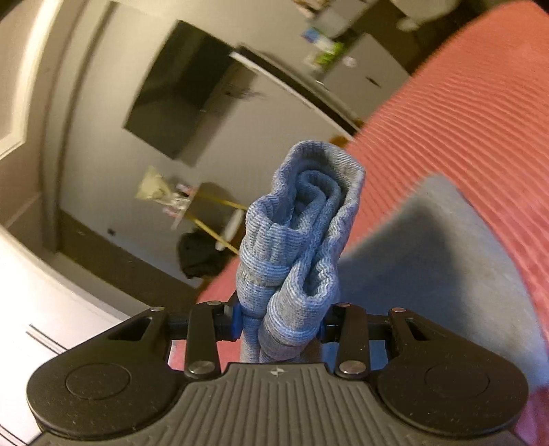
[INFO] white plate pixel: no white plate in this image
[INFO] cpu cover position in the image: no cpu cover visible
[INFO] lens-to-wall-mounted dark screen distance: 1.5 m
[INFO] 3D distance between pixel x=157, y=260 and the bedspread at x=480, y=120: 3.0 m
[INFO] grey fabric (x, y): x=446, y=274
